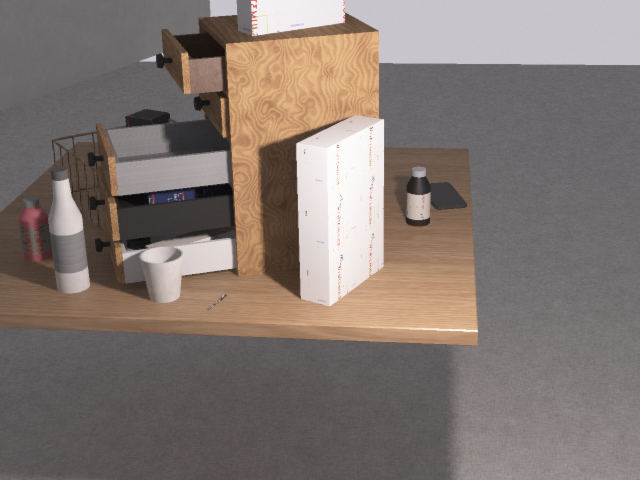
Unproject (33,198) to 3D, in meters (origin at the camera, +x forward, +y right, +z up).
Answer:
(2.022, -0.561, 0.081)

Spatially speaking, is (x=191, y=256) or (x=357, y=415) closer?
(x=191, y=256)

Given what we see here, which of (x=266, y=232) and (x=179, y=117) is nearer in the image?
(x=266, y=232)

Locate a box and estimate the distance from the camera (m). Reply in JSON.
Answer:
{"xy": [340, 208], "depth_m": 1.792}

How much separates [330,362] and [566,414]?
679 mm

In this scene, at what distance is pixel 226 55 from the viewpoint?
1.788 m

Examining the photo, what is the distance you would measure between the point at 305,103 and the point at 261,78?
0.313ft

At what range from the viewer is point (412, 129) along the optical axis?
5.065m

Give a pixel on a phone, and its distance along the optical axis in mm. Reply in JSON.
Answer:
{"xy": [445, 197], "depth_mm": 2300}

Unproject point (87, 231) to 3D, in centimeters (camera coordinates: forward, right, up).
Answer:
(217.7, -49.0, 1.8)

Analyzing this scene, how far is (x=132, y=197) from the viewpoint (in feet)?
6.804

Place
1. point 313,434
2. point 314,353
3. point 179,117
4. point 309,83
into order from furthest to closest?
point 179,117 → point 314,353 → point 313,434 → point 309,83

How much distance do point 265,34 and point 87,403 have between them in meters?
1.345

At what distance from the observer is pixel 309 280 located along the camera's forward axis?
183.2cm

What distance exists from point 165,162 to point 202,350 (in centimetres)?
128.7

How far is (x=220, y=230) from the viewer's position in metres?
2.036

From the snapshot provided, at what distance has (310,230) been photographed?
179.2cm

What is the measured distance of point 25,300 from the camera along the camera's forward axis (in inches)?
73.86

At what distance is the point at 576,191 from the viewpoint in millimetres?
4219
